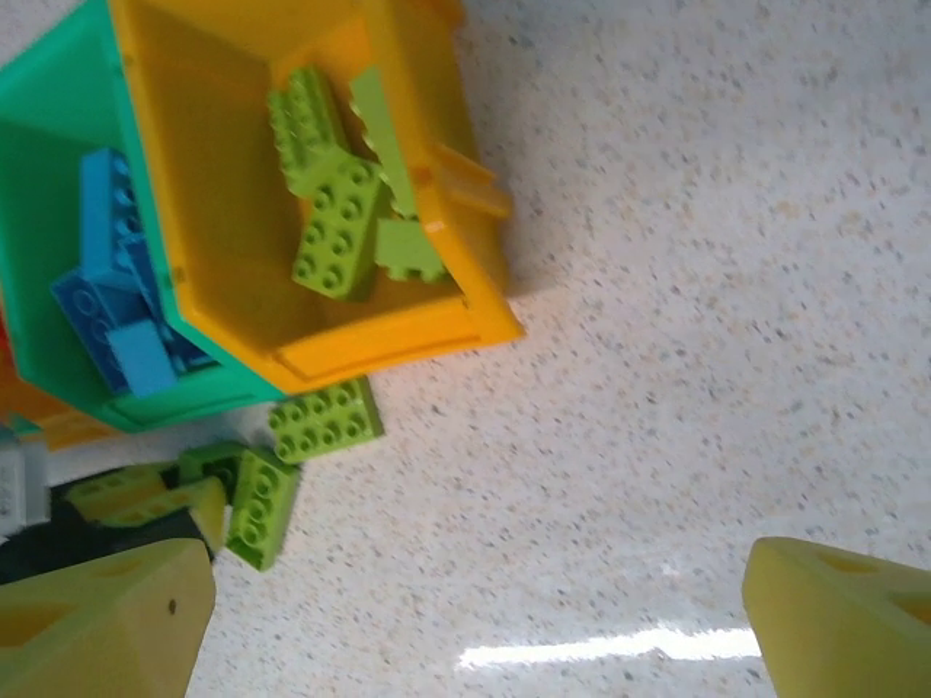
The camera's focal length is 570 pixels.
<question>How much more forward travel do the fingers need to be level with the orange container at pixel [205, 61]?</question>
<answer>8.5 in</answer>
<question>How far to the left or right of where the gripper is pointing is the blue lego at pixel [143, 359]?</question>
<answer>left 5.9 in</answer>
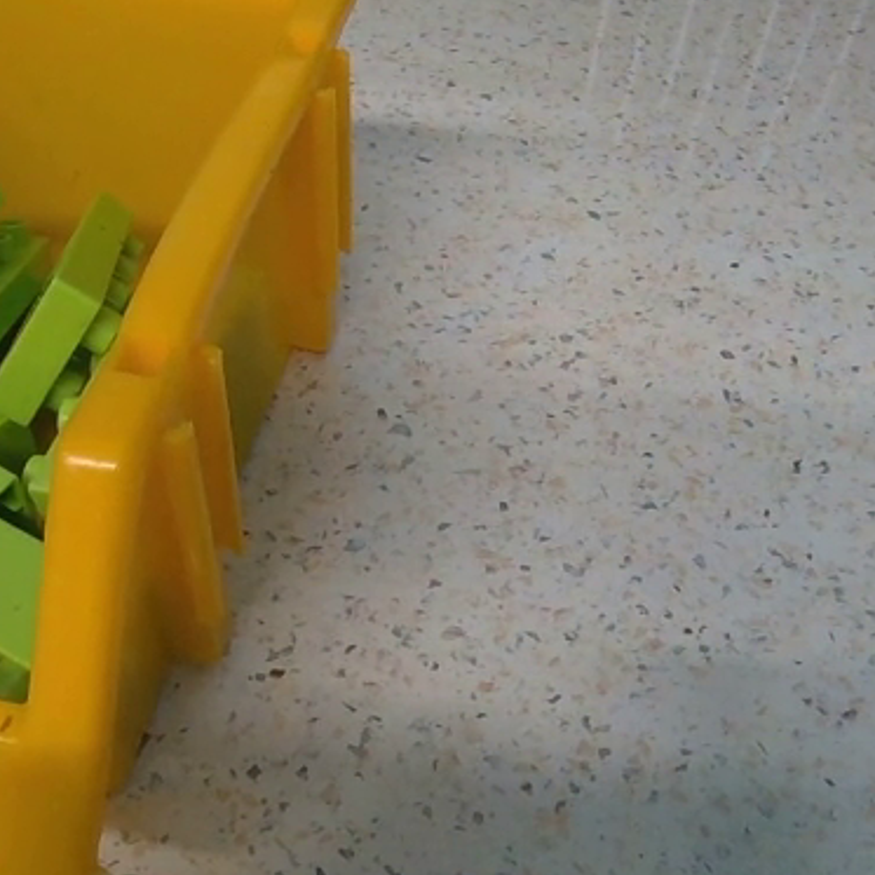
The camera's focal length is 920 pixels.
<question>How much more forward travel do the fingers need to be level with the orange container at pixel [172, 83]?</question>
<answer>6.5 in</answer>
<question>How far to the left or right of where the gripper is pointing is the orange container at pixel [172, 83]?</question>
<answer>left 2.4 in</answer>
